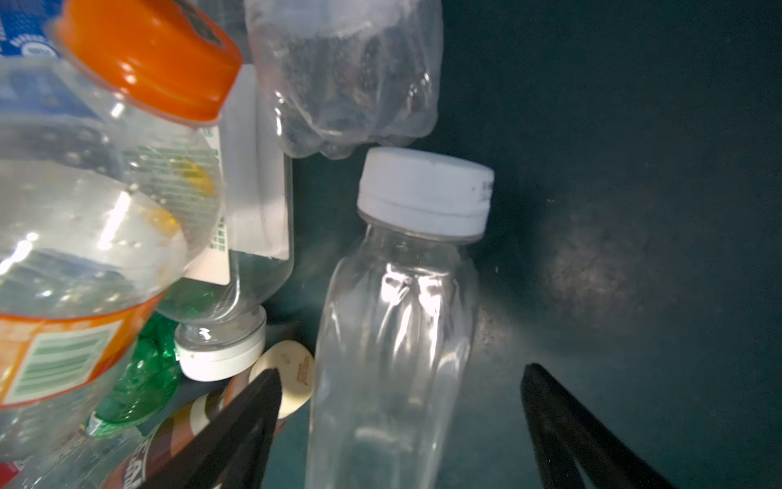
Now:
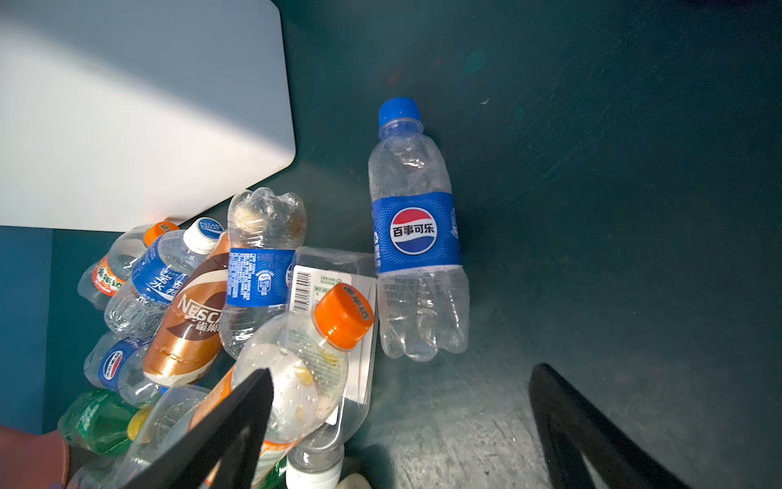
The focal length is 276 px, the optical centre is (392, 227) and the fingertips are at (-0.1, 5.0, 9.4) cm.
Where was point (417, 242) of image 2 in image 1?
out of view
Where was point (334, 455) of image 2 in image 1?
[249, 325]
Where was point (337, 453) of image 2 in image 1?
[253, 322]
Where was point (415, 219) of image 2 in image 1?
out of view
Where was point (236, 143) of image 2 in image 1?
out of view
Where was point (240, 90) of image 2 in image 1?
out of view
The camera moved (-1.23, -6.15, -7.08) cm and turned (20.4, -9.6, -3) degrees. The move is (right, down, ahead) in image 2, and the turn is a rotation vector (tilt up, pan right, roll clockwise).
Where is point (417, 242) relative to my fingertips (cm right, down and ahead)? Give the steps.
Same point in image 1: out of view, so can't triangulate
Depth by eye ≈ 15.5 cm
Right of the camera = (x - centre x) × depth / focal length = (417 - 392) × 15.5 / 276 = 1.4 cm
Down from the camera = (y - centre y) × depth / focal length = (242 - 227) × 15.5 / 276 = 0.8 cm
Offset = (right, down, depth) - fingertips = (1.4, 0.8, 15.5) - (-0.1, 5.0, 9.4) = (1.5, -4.2, 6.1) cm
Is that point where the fingertips would close? no
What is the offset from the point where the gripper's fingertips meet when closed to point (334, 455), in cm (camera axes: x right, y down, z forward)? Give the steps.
Same point in image 1: (249, 325)
Lens distortion: small
With the camera's turn undone = (249, 325) rotated by (-20.4, 9.6, 3) degrees = (273, 435)
Disparity in x = 273 - 334 = -61 px
Pixels from centre = 273 - 392 = -119 px
Depth = (focal length × move right - pixels from centre × move ahead) / disparity = (276 × (-1.23) - (-119) × (-7.08)) / (-61) = (-339.48 - 842.52) / (-61) = -1182 / (-61) = 19.4 cm
Right of the camera ≈ -4.1 cm
Down from the camera ≈ 15.1 cm
Offset = (right, down, depth) - fingertips = (-4.1, 15.1, 19.4) - (-0.1, 5.0, 9.4) = (-4.0, 10.1, 10.0) cm
Is that point where the fingertips would close? no
